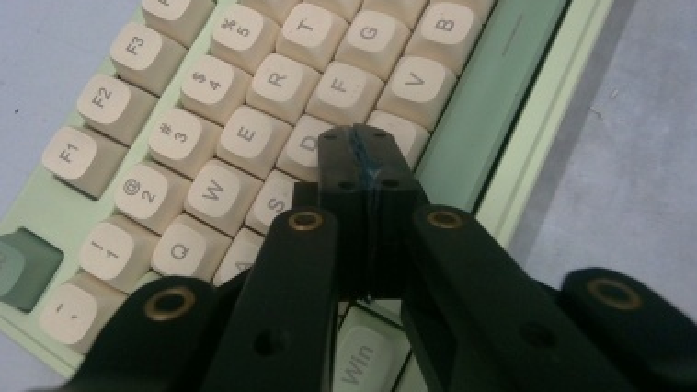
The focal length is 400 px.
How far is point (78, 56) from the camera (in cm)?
18.1
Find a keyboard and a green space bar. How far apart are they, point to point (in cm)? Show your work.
Keyboard: at (267, 52), depth ≈ 12.3 cm
Green space bar: at (491, 89), depth ≈ 10.6 cm
Difference in the image plane ≈ 6.4 cm
Depth difference = 12.3 − 10.6 = 1.7 cm
Distance = √(difference in the image plane² + depth difference²) = √(6.4² + 1.7²) = 6.6 cm
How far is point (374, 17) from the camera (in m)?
0.117
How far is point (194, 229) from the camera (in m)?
0.110
